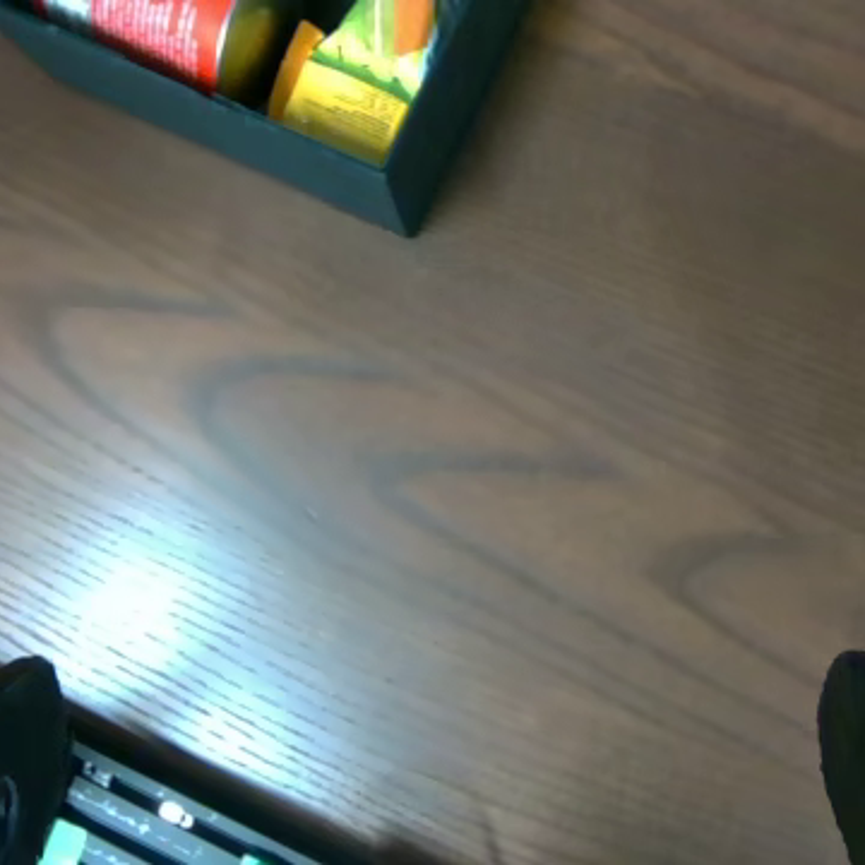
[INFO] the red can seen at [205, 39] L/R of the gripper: left
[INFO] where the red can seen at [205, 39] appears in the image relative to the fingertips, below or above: above
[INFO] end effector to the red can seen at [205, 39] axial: 28.0cm
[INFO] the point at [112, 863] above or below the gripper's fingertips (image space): below
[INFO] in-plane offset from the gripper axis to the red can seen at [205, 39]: left: 9.3cm, up: 8.4cm
